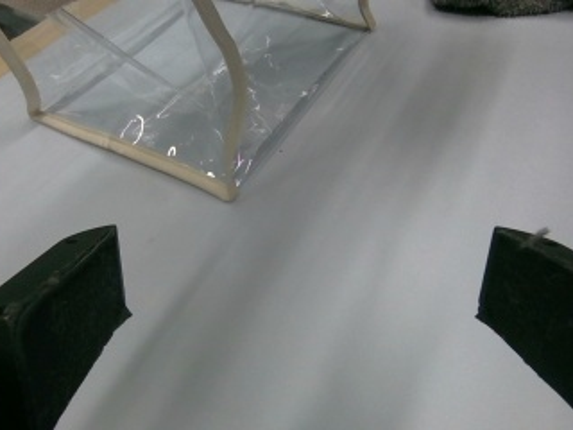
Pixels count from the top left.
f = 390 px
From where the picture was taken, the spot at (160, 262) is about 24cm away.
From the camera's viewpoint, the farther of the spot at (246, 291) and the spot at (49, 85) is the spot at (49, 85).
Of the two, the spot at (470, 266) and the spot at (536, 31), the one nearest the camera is the spot at (470, 266).
